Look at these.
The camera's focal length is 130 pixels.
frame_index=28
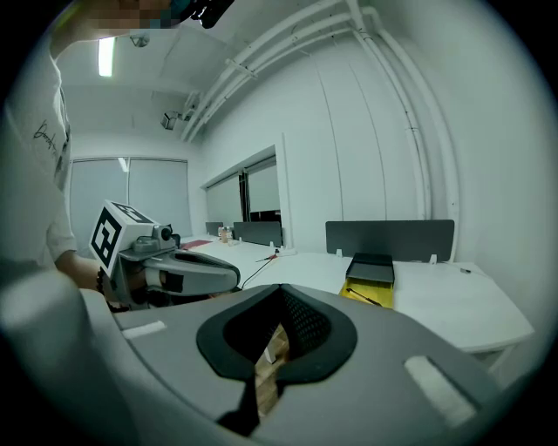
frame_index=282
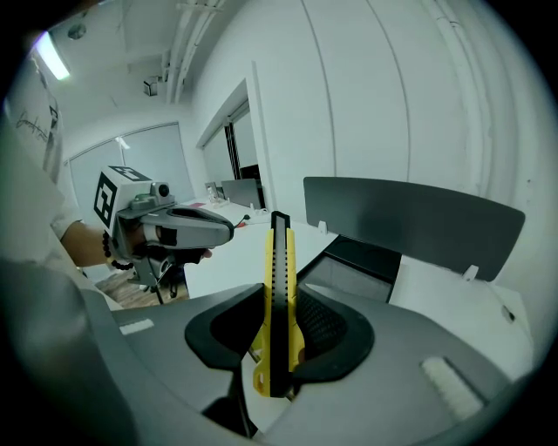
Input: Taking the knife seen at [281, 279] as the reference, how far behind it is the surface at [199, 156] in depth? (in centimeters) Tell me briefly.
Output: 219.6 centimetres farther.
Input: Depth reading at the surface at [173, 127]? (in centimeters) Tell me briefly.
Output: Around 183.8 centimetres.
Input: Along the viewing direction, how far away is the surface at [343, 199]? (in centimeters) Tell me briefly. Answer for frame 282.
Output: I'd estimate 45.3 centimetres.
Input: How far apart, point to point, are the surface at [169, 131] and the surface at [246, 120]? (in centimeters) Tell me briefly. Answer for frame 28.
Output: Estimated: 208.6 centimetres.
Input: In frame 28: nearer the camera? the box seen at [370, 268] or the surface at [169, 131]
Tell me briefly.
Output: the box seen at [370, 268]
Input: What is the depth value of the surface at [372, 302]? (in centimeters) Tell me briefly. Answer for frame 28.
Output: It's roughly 37.4 centimetres from the lens.
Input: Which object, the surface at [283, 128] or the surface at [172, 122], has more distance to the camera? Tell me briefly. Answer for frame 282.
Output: It would be the surface at [172, 122].
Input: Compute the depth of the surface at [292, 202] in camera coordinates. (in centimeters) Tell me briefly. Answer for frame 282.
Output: Roughly 83.0 centimetres from the viewpoint.
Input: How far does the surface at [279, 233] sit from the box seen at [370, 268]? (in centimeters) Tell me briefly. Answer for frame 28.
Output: It comes to 79.9 centimetres.
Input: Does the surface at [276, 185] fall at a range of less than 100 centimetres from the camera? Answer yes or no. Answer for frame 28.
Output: no
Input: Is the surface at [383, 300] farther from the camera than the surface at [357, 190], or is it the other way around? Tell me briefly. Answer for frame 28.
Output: The surface at [357, 190] is farther.
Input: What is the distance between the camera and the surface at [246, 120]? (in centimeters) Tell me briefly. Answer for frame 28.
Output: About 149.0 centimetres from the camera.
